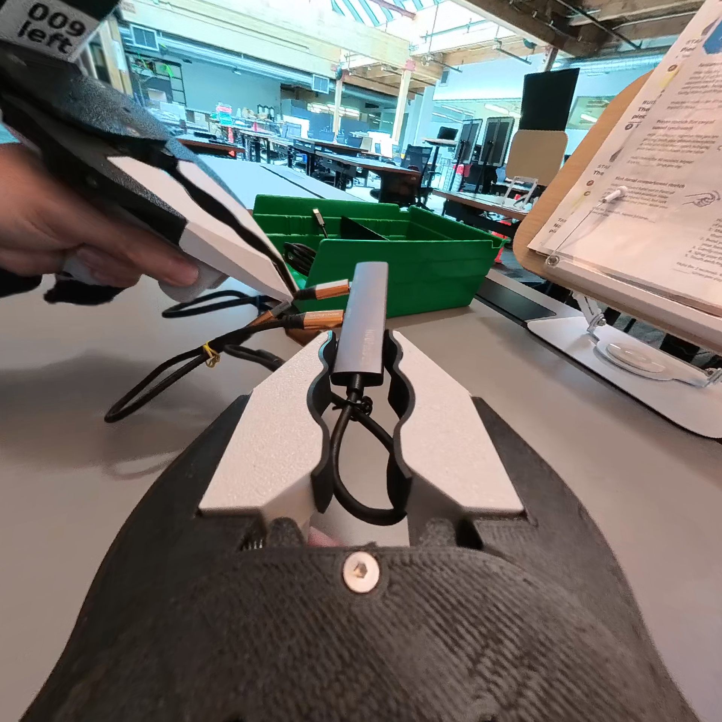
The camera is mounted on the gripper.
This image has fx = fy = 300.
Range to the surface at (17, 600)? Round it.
Roughly 13 centimetres from the viewpoint.
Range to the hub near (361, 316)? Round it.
Roughly 15 centimetres from the viewpoint.
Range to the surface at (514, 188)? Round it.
Roughly 318 centimetres from the viewpoint.
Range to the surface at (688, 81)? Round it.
Roughly 30 centimetres from the viewpoint.
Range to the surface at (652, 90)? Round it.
Roughly 32 centimetres from the viewpoint.
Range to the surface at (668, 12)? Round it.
Roughly 449 centimetres from the viewpoint.
